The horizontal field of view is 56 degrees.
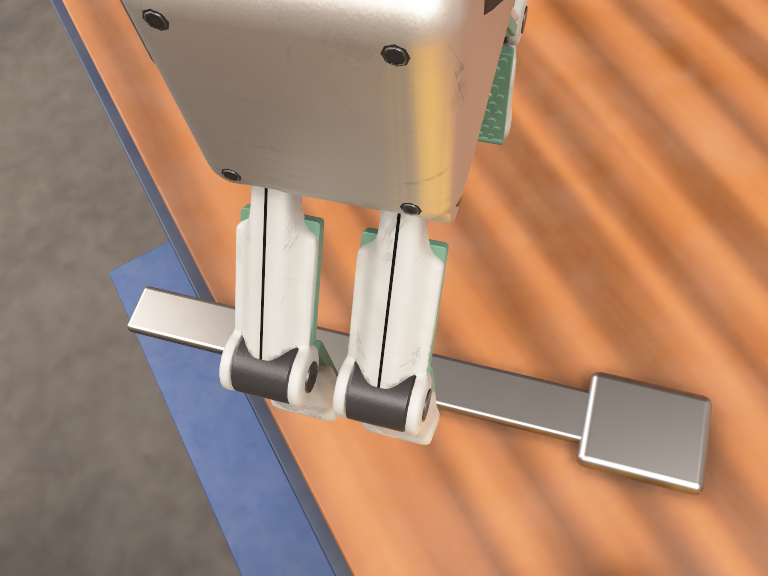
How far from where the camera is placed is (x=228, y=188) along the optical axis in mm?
447

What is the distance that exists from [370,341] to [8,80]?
70.69 inches

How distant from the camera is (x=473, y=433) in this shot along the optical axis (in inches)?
14.52

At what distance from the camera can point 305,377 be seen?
0.588ft

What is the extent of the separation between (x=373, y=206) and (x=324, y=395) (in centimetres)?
7.9

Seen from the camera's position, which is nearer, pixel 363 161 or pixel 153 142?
pixel 363 161

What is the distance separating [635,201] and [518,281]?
0.281 feet

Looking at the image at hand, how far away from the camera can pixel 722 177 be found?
1.381 ft

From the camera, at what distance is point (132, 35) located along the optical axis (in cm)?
51.1

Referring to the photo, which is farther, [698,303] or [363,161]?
[698,303]

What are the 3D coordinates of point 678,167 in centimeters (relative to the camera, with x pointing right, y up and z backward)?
(17.3, 7.1, -42.6)

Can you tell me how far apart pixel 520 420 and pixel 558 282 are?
0.084 metres

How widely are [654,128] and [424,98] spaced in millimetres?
370

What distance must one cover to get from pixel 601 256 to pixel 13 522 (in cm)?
118.2

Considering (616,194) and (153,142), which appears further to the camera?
(153,142)

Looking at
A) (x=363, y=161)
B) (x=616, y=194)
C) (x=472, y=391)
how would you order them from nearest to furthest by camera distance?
(x=363, y=161) < (x=472, y=391) < (x=616, y=194)

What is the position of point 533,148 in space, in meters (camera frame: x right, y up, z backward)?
(0.091, 0.085, -0.441)

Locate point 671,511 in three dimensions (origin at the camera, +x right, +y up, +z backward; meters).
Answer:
(0.136, -0.106, -0.345)

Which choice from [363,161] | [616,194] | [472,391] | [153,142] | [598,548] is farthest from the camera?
[153,142]

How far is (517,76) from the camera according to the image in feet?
1.529

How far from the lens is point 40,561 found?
1193 mm

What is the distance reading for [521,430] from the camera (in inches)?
14.46

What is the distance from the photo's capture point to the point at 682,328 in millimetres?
383
